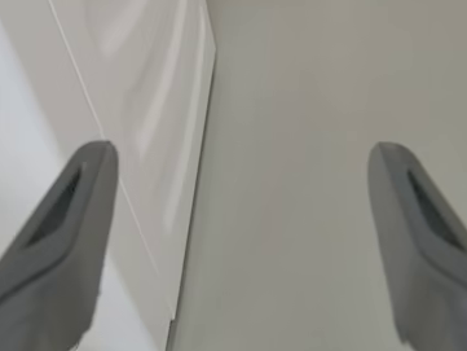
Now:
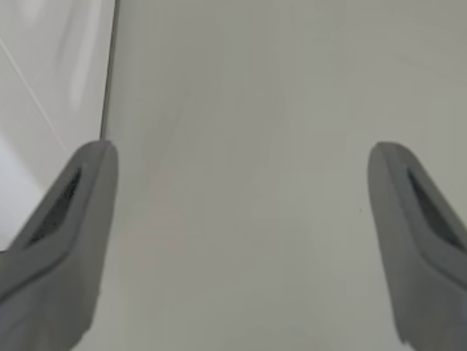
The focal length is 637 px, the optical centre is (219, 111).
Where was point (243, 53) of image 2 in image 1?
[323, 187]
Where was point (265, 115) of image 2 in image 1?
[342, 251]
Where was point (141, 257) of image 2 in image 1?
out of view
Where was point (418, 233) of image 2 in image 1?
on the gripper
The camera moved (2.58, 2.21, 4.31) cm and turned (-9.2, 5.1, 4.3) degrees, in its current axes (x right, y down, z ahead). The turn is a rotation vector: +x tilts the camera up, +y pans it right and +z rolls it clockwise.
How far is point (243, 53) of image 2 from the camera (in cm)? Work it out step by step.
In image 1: (323, 187)
Lens distortion: small
With the camera's turn undone = (323, 187) rotated by (9.2, -5.1, -4.3) degrees = (267, 78)
Shift in y = 78 - 53 = 25 px
Pixels from centre = 78 - 111 = -33 px
Depth = (focal length * move down - pixels from centre * move ahead) / shift = (637 * 2.21 - (-33) * 4.31) / 25 = (1407.77 - (-142.23)) / 25 = 1550 / 25 = 62.0 cm
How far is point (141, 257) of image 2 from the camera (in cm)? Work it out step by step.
In image 1: out of view, so can't triangulate
Depth by eye ≈ 49.9 cm
